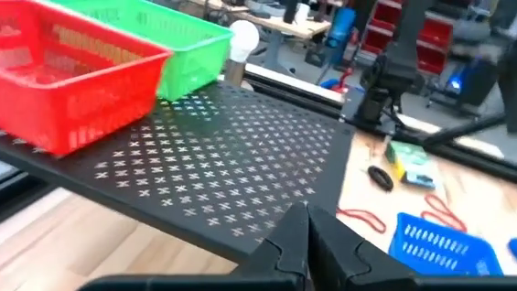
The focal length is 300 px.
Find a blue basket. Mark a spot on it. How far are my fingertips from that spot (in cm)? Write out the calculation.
Where the fingertips would meet: pixel (307, 219), depth ≈ 11.0 cm
Blue basket: pixel (438, 251), depth ≈ 36.0 cm
Ahead = object depth - fingertip depth = 36.0 - 11.0 = 25.0 cm
Right of the fingertips ≈ 18.5 cm
Down from the fingertips ≈ 8.4 cm
Total distance = √(ahead² + right² + down²) = √(25.0² + 18.5² + 8.4²) = 32.2 cm
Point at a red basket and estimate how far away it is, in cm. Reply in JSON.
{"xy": [74, 103], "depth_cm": 17.4}
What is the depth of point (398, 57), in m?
0.570
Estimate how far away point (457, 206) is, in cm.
50.4
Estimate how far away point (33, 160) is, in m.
0.185
